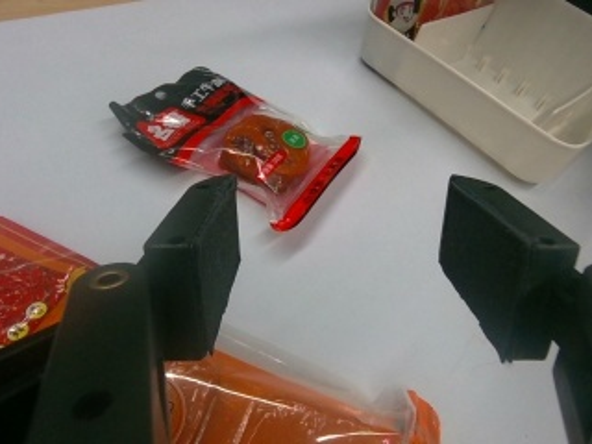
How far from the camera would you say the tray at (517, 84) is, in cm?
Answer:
Roughly 40.3 centimetres.
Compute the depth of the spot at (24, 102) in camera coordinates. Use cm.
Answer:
Roughly 28.1 centimetres.
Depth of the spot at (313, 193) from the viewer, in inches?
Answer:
Roughly 10.2 inches.
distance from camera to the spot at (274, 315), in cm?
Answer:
Roughly 22.1 centimetres.
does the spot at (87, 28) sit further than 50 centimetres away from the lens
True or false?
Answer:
False.
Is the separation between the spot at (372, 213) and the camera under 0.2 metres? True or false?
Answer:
False.
